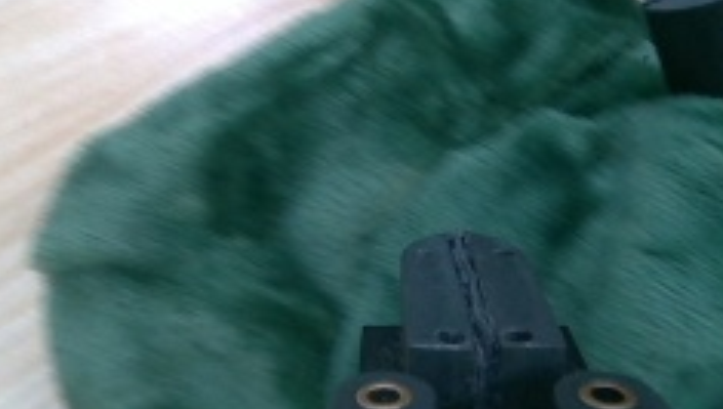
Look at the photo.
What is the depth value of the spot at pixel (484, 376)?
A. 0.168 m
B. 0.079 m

B

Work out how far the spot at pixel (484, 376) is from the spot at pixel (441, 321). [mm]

9 mm

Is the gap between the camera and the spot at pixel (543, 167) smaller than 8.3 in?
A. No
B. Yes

B

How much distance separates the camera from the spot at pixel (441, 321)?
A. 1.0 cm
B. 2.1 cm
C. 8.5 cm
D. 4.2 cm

C

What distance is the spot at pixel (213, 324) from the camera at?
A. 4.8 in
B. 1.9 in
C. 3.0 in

A

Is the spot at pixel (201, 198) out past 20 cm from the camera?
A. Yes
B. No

B

